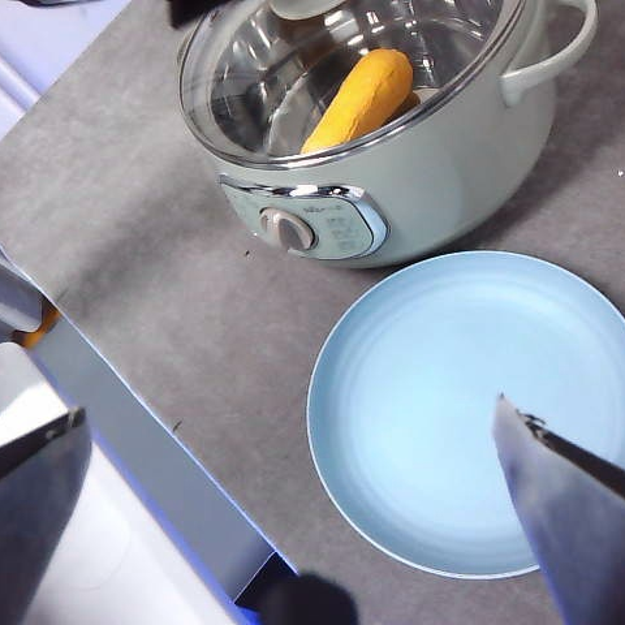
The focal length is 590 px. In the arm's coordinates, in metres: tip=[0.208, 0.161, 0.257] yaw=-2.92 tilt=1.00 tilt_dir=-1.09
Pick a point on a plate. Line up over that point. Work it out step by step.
Plate: at (483, 410)
Going straight down, the gripper lands at: (452, 579)
Error right in the image ≈ 0.031 m
Error up in the image ≈ 0.095 m
Image right, in the arm's axes = (cos(yaw), sin(yaw)) = (cos(-2.92), sin(-2.92)) = (-0.976, -0.220)
Image up, in the arm's axes = (-sin(yaw), cos(yaw)) = (0.220, -0.976)
Move = error right * image right + error up * image up = 0.031 * (-0.976, -0.220) + 0.095 * (0.220, -0.976) = (-0.009, -0.100) m
Goal = tip + move = (0.208, 0.161) + (-0.009, -0.100) = (0.199, 0.061) m
Length of the move = sqrt((-0.009)^2 + (-0.100)^2) = 0.100 m
Lined up already (within 0.02 m)? 0.100 >= 0.02, so no
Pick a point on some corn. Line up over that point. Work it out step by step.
Corn: at (360, 98)
Going straight down, the gripper lands at: (452, 579)
Error right in the image ≈ -0.012 m
Error up in the image ≈ 0.304 m
Image right, in the arm's axes = (cos(yaw), sin(yaw)) = (cos(-2.92), sin(-2.92)) = (-0.976, -0.220)
Image up, in the arm's axes = (-sin(yaw), cos(yaw)) = (0.220, -0.976)
Move = error right * image right + error up * image up = -0.012 * (-0.976, -0.220) + 0.304 * (0.220, -0.976) = (0.079, -0.294) m
Goal = tip + move = (0.208, 0.161) + (0.079, -0.294) = (0.287, -0.133) m
Length of the move = sqrt(0.079^2 + (-0.294)^2) = 0.304 m
Lined up already (within 0.02 m)? 0.304 >= 0.02, so no
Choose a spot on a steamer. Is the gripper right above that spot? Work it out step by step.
Steamer: at (418, 171)
Going straight down, the gripper lands at: (452, 579)
Error right in the image ≈ 0.023 m, ignoring height (the point only appears left of the landing spot because of the viewpoint)
Error up in the image ≈ 0.205 m
Image right, in the arm's axes = (cos(yaw), sin(yaw)) = (cos(-2.92), sin(-2.92)) = (-0.976, -0.220)
Image up, in the arm's axes = (-sin(yaw), cos(yaw)) = (0.220, -0.976)
Move = error right * image right + error up * image up = 0.023 * (-0.976, -0.220) + 0.205 * (0.220, -0.976) = (0.023, -0.205) m
Goal = tip + move = (0.208, 0.161) + (0.023, -0.205) = (0.231, -0.044) m
Length of the move = sqrt(0.023^2 + (-0.205)^2) = 0.206 m
Lined up (within 0.02 m)? 0.206 >= 0.02, so no
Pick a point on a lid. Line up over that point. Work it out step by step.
Lid: at (263, 78)
Going straight down, the gripper lands at: (452, 579)
Error right in the image ≈ -0.089 m
Error up in the image ≈ 0.361 m
Image right, in the arm's axes = (cos(yaw), sin(yaw)) = (cos(-2.92), sin(-2.92)) = (-0.976, -0.220)
Image up, in the arm's axes = (-sin(yaw), cos(yaw)) = (0.220, -0.976)
Move = error right * image right + error up * image up = -0.089 * (-0.976, -0.220) + 0.361 * (0.220, -0.976) = (0.166, -0.333) m
Goal = tip + move = (0.208, 0.161) + (0.166, -0.333) = (0.374, -0.172) m
Length of the move = sqrt(0.166^2 + (-0.333)^2) = 0.372 m
Lined up already (within 0.02 m)? 0.372 >= 0.02, so no
